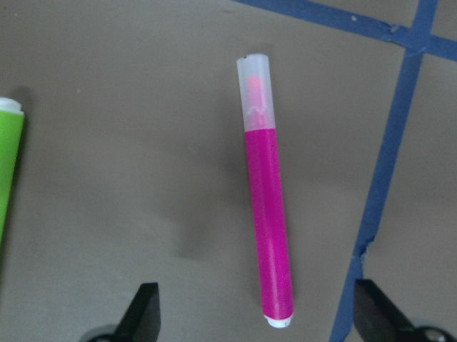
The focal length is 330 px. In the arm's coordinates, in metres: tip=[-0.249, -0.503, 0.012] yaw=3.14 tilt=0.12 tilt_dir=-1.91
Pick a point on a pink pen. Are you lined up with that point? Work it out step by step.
Pink pen: pixel (262, 152)
Going straight down, the gripper lands at: (251, 281)
Offset right in the image ≈ 0.006 m
Offset up in the image ≈ 0.066 m
Image right, in the arm's axes = (cos(yaw), sin(yaw)) = (cos(3.14), sin(3.14)) = (-1.000, 0.002)
Image up, in the arm's axes = (-sin(yaw), cos(yaw)) = (-0.002, -1.000)
Move = offset right · image right + offset up · image up = 0.006 · (-1.000, 0.002) + 0.066 · (-0.002, -1.000) = (-0.006, -0.066) m
New position = tip + move = (-0.249, -0.503) + (-0.006, -0.066) = (-0.255, -0.569) m
Length of the move = √((-0.006)² + (-0.066)²) = 0.066 m
Lined up (within 0.02 m)? 0.066 ≥ 0.02, so no
